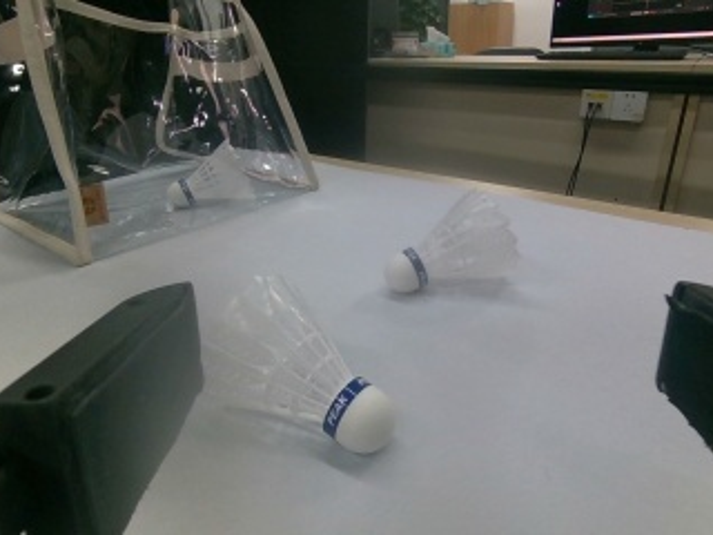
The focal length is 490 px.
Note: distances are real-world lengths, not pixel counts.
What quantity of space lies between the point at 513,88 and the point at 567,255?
1211mm

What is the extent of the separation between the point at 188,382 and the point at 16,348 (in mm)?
251

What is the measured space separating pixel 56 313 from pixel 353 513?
24.0 centimetres

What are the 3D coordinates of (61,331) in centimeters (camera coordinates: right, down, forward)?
(-17.1, 3.7, 29.1)

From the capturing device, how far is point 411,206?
1.526 ft

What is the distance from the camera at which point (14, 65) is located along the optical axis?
0.415 metres

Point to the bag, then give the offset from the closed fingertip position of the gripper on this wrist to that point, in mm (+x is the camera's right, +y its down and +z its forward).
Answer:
(103, 123), offset (-224, -126, 300)

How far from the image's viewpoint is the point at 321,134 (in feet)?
4.032

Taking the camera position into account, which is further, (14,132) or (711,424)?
(14,132)

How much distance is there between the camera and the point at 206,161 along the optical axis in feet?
1.528

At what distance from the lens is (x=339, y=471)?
187 mm

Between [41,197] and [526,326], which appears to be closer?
[526,326]

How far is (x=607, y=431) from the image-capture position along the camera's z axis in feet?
0.638

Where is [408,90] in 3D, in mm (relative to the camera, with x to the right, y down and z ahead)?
(179, -599, 1628)

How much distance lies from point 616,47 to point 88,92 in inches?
64.54

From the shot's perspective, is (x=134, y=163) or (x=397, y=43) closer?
(x=134, y=163)

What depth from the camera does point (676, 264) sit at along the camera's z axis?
1.074 feet

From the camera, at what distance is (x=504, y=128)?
1.455 metres
